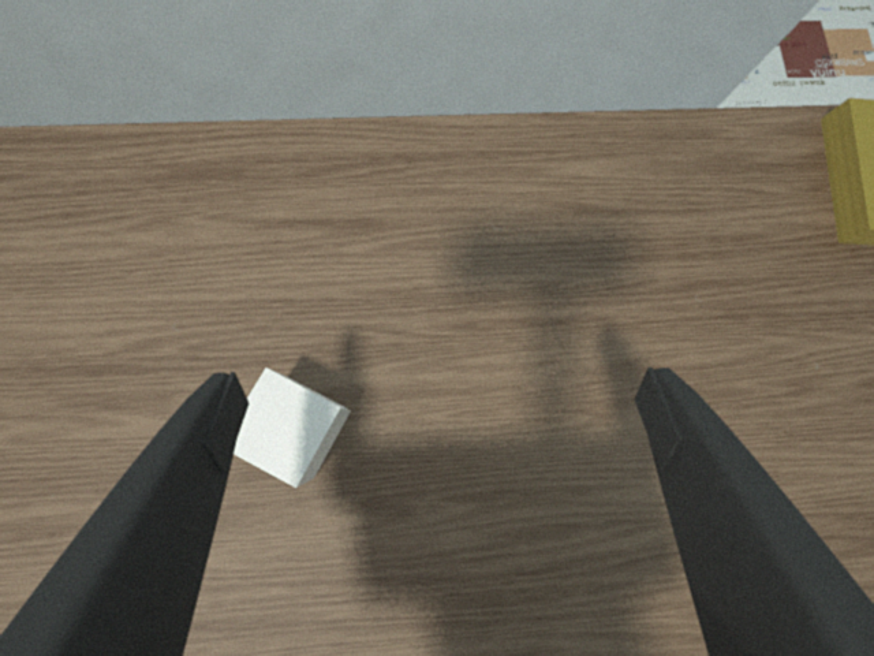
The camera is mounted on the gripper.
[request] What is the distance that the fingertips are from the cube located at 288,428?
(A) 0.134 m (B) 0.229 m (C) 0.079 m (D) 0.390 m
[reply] (C)
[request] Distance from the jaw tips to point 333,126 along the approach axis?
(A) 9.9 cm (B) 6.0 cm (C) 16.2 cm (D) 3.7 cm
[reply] (C)
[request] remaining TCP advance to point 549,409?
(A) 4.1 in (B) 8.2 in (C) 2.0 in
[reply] (C)
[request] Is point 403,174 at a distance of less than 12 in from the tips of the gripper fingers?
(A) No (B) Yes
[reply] (B)
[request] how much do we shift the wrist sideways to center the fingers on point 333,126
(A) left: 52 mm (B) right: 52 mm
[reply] (A)
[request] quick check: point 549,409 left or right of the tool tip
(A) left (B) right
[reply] (B)
